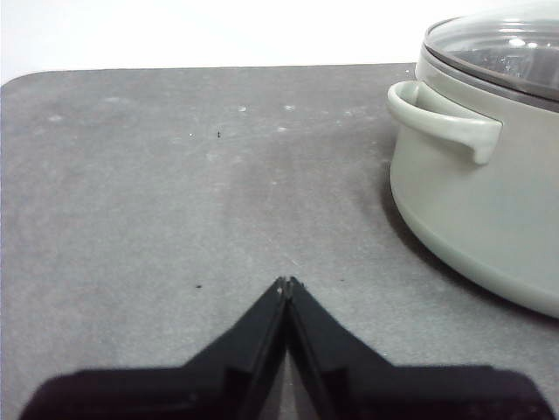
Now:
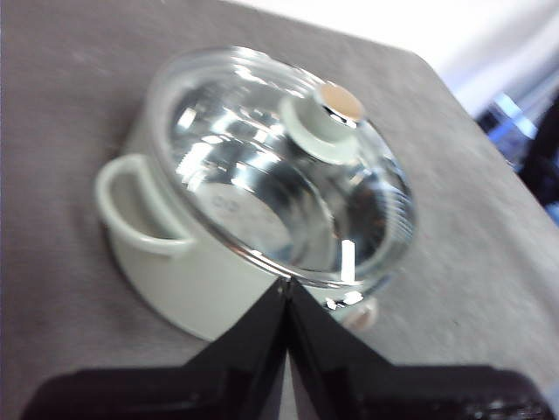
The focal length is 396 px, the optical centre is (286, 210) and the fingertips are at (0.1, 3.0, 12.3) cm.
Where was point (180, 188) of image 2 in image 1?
[473, 70]
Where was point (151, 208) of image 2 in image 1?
[442, 106]
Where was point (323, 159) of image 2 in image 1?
out of view
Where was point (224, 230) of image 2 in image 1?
[539, 89]
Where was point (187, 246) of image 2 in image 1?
[493, 130]
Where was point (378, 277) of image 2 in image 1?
out of view
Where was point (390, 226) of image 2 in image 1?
out of view
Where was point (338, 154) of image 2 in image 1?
out of view
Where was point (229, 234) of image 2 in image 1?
[547, 91]
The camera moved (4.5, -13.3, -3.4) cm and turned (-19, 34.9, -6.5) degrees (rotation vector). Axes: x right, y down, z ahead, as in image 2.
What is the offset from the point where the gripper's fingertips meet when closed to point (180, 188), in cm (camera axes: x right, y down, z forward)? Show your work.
Same point in image 1: (473, 70)
Lens distortion: small
Corrected for the turn = (473, 70) rotated by (19, -34.9, 6.5) degrees = (250, -69)
Shift in y = -69 − 188 = -257 px
Pixels from centre = -69 − 210 = -279 px
Depth = (focal length × move down − pixels from centre × move ahead) / shift = (396 × (-13.3) − (-279) × (-3.4)) / (-257) = (-5266.8 − 948.6) / (-257) = -6215.4 / (-257) = 24.2 cm
Right of the camera = (x − centre x) × depth / focal length = (180 − 286) × 24.2 / 396 = -6.5 cm
Down from the camera = (y − centre y) × depth / focal length = (188 − 210) × 24.2 / 396 = -1.3 cm
From the fingertips = (right, down, depth) − fingertips = (-6.5, -1.3, 24.2) − (0.1, 3.0, 12.3) = (-6.6, -4.3, 11.9) cm
Is that point where the fingertips would close? no
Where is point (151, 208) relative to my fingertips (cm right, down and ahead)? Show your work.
Same point in image 1: (442, 106)
Lens distortion: small
Corrected for the turn = (442, 106) rotated by (19, -34.9, 6.5) degrees = (214, -39)
Shift in y = -39 − 208 = -247 px
Pixels from centre = -39 − 210 = -249 px
Depth = (focal length × move down − pixels from centre × move ahead) / shift = (396 × (-13.3) − (-249) × (-3.4)) / (-247) = (-5266.8 − 846.6) / (-247) = -6113.4 / (-247) = 24.8 cm
Right of the camera = (x − centre x) × depth / focal length = (151 − 286) × 24.8 / 396 = -8.5 cm
Down from the camera = (y − centre y) × depth / focal length = (208 − 210) × 24.8 / 396 = -0.1 cm
From the fingertips = (right, down, depth) − fingertips = (-8.5, -0.1, 24.8) − (0.1, 3.0, 12.3) = (-8.6, -3.1, 12.5) cm
Is that point where the fingertips would close? no
